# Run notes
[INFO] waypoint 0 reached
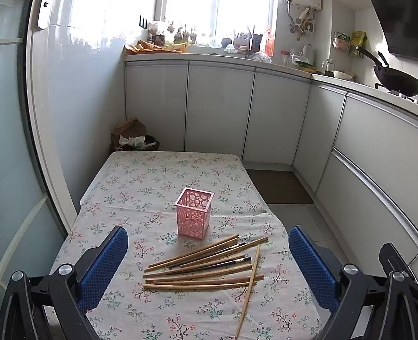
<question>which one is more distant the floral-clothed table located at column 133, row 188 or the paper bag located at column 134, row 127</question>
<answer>the paper bag</answer>
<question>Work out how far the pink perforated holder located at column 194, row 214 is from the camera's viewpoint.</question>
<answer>approximately 44.4 cm</answer>
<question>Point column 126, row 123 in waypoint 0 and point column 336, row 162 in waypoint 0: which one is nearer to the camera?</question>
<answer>point column 336, row 162 in waypoint 0</answer>
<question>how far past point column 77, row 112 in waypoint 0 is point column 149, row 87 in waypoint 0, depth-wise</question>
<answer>approximately 46.4 cm</answer>
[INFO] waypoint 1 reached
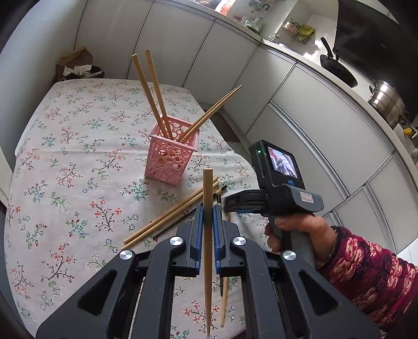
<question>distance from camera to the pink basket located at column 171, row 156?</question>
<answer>approximately 24.9 cm</answer>
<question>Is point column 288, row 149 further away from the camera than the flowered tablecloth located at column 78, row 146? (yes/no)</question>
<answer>yes</answer>
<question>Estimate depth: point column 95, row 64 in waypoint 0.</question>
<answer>approximately 69.2 cm</answer>
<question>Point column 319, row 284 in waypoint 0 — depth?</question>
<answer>approximately 7.0 cm</answer>
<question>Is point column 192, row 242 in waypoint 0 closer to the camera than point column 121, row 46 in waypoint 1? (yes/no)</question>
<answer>yes</answer>
